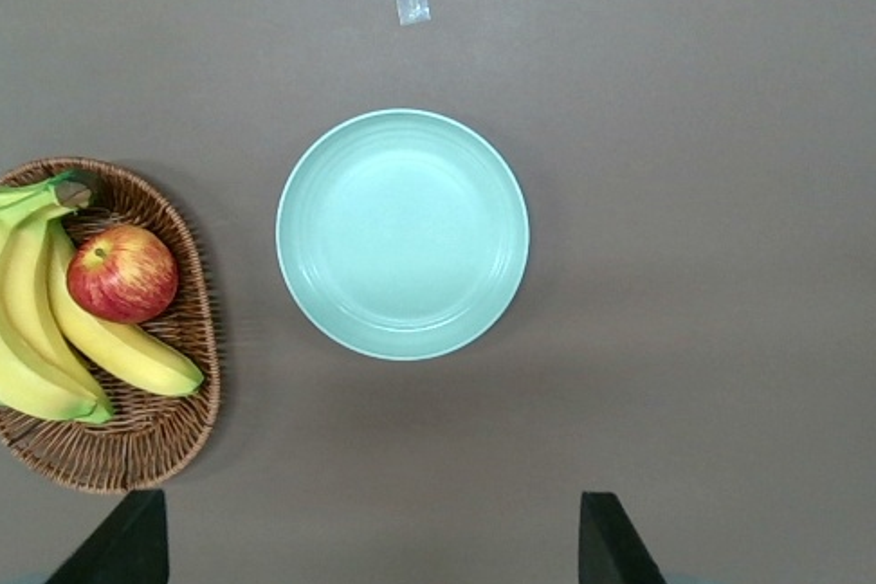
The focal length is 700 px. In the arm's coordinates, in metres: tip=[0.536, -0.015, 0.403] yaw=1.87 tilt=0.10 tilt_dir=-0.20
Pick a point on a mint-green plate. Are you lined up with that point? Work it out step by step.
Mint-green plate: at (404, 233)
Going straight down, the gripper lands at: (432, 229)
Offset right in the image ~ -0.023 m
Offset up in the image ~ -0.002 m
Image right, in the arm's axes = (cos(yaw), sin(yaw)) = (cos(1.87), sin(1.87)) = (-0.295, 0.956)
Image up, in the arm's axes = (-sin(yaw), cos(yaw)) = (-0.956, -0.295)
Move = offset right * image right + offset up * image up = -0.023 * (-0.295, 0.956) + (-0.002) * (-0.956, -0.295) = (0.009, -0.021) m
New position = tip + move = (0.536, -0.015) + (0.009, -0.021) = (0.545, -0.036) m
Length of the move = sqrt(0.009**2 + (-0.021)**2) = 0.023 m
Lined up (within 0.02 m)? 0.023 >= 0.02, so no
